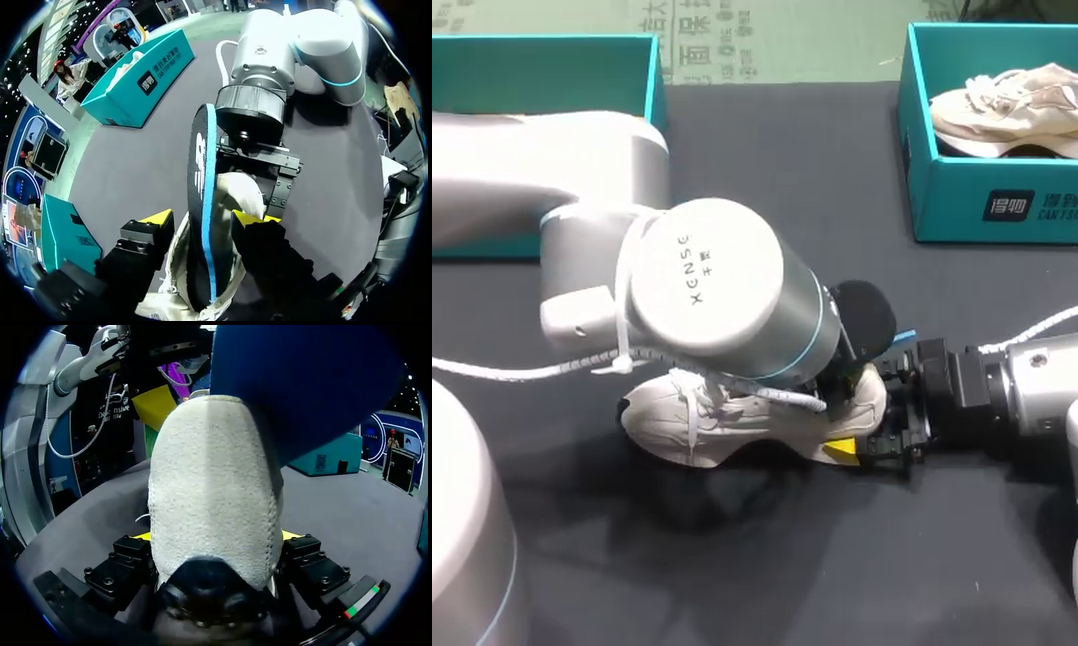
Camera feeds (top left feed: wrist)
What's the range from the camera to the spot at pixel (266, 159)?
14.7 centimeters
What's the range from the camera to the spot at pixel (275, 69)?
13.0 centimeters
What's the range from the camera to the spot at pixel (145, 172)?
28.5 centimeters
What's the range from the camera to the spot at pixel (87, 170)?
37.5 centimeters
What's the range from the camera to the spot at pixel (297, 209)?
17.6 centimeters
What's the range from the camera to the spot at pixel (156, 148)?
30.3 centimeters
